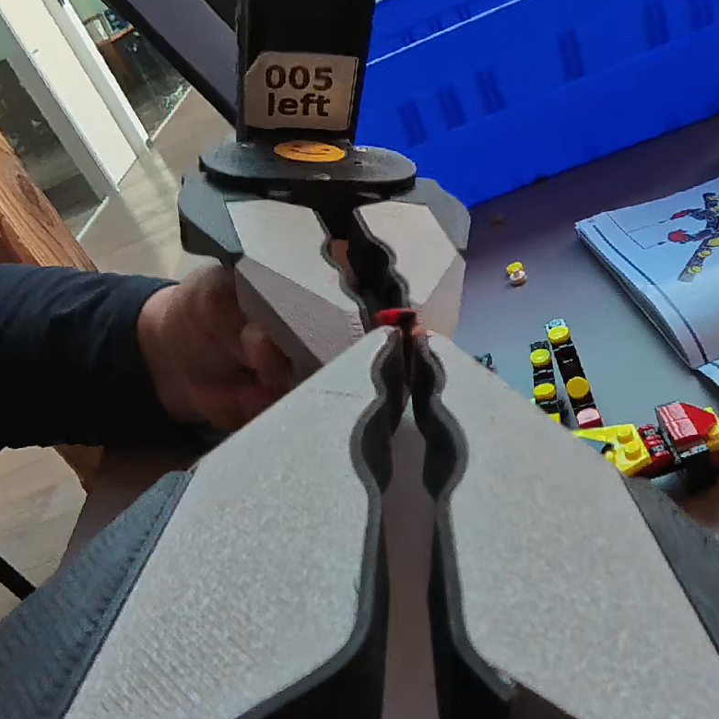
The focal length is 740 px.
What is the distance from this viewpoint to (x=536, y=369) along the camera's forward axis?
28.2 centimetres

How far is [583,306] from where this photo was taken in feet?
1.079

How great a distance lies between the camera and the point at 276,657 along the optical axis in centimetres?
7.1

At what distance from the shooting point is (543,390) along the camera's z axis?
0.265 m

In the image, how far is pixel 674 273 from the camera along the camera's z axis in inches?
11.70

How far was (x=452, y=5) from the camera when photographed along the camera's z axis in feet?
1.934
